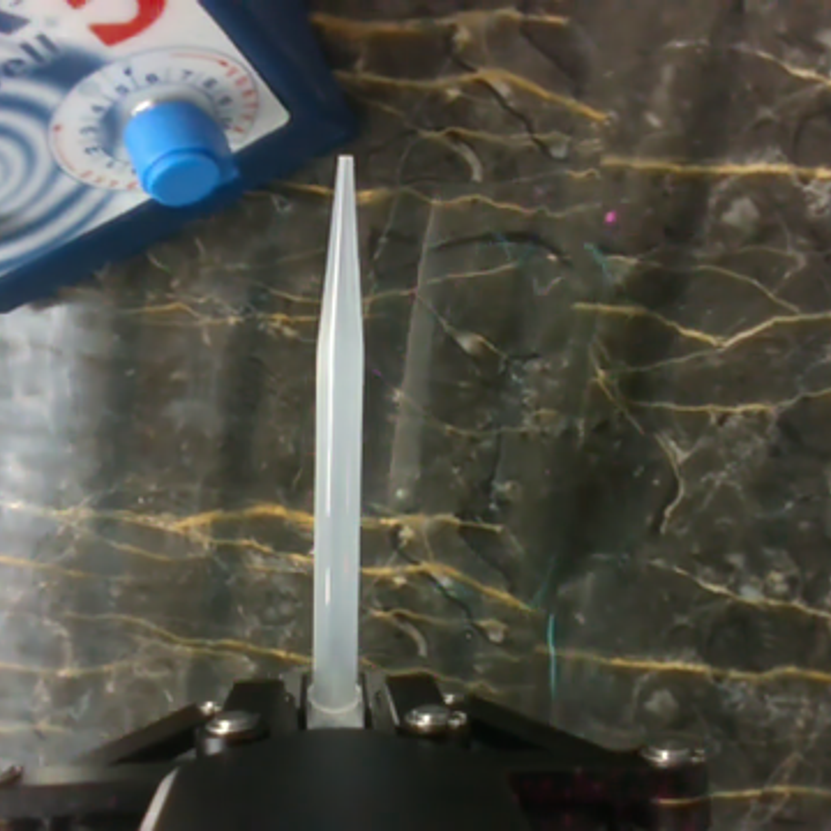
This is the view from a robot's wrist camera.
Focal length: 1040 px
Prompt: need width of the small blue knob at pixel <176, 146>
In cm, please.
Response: 2.2 cm

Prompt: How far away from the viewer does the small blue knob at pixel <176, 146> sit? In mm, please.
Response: 232 mm

